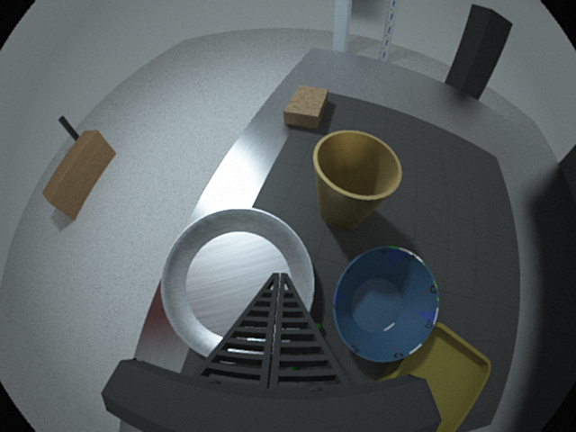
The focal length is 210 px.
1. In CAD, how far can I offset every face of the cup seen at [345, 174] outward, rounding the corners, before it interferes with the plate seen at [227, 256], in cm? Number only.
3.5
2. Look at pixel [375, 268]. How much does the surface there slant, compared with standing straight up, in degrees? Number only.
36
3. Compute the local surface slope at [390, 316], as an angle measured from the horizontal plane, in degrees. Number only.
0
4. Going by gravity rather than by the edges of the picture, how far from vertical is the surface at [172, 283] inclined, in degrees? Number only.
48
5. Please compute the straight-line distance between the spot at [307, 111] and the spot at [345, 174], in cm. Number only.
12.8
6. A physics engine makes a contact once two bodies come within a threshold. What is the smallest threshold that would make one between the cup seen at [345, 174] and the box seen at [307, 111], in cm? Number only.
10.6
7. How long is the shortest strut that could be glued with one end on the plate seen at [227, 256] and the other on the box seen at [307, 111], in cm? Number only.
16.1
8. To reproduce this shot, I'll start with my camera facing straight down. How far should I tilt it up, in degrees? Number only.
27
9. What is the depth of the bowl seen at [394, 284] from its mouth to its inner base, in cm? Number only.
3.2
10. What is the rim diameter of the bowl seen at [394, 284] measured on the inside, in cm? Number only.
9.6
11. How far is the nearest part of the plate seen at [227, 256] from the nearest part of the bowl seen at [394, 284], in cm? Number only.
2.0
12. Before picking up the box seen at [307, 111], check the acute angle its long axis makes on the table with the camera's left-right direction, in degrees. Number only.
72
